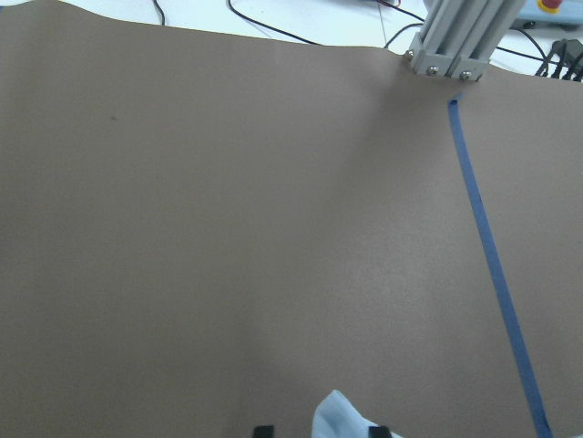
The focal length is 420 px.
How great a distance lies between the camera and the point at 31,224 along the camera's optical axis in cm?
27.0

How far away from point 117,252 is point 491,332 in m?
0.25

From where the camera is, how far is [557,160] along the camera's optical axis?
1.227 feet

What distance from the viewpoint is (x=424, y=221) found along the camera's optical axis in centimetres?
31.9

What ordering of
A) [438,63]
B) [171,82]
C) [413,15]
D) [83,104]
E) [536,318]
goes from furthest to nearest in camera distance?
[413,15] > [438,63] > [171,82] > [83,104] > [536,318]

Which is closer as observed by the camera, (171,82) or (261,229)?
(261,229)

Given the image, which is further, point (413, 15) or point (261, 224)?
point (413, 15)

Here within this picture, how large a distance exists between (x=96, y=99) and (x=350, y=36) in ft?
1.25

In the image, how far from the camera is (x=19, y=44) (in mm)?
341

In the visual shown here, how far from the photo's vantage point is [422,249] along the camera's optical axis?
306 millimetres

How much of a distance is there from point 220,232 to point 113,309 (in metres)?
0.08

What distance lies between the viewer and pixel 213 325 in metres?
0.26

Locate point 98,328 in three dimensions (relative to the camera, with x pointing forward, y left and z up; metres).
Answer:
(0.246, 0.112, -0.062)

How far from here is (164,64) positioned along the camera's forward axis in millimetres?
357

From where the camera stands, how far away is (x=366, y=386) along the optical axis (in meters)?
0.25

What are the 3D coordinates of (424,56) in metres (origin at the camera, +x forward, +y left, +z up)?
(0.389, -0.122, 0.152)

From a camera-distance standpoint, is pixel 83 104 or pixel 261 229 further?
pixel 83 104

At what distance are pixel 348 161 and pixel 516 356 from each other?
0.588 feet

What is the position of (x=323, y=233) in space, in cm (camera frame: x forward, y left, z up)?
(30.0, -2.3, -0.8)

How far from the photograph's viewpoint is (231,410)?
0.23 meters

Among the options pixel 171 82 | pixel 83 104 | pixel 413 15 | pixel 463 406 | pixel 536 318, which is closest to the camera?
pixel 463 406

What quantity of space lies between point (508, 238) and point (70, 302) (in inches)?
12.08

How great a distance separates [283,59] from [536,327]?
0.967 feet
